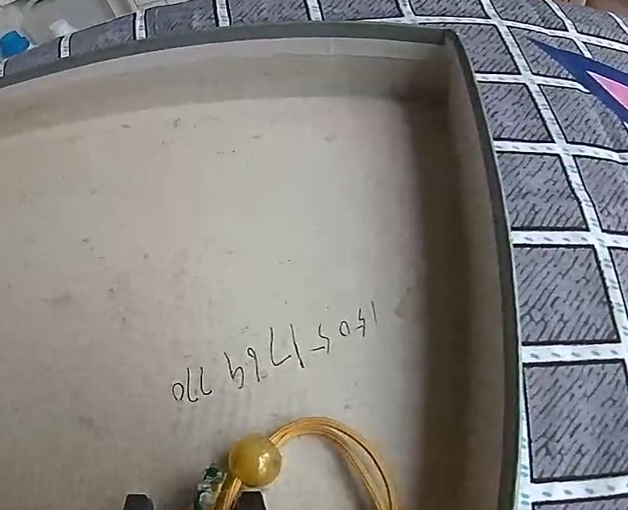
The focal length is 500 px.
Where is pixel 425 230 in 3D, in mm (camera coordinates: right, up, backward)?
(35, 9, -156)

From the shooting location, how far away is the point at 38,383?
0.140m

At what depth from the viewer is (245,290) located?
0.150m

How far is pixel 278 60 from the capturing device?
0.176 m

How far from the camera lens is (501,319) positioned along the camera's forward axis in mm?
109

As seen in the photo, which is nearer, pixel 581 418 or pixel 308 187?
pixel 581 418

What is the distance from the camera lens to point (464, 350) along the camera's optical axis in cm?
13.4

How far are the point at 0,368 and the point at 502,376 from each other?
157mm

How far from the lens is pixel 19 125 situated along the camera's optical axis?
0.655 feet

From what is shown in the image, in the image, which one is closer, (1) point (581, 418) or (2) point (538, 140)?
(1) point (581, 418)

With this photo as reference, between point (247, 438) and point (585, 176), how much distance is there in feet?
0.508

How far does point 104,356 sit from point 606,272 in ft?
0.556

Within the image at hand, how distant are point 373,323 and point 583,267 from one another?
0.078 metres

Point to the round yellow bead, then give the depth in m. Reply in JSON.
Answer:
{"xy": [258, 462], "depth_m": 0.113}

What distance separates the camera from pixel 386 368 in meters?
0.134

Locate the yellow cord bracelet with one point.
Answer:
(308, 506)

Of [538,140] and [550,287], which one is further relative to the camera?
[538,140]

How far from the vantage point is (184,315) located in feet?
0.482

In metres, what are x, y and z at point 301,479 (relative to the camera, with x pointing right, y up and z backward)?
(-0.002, -0.058, -0.121)
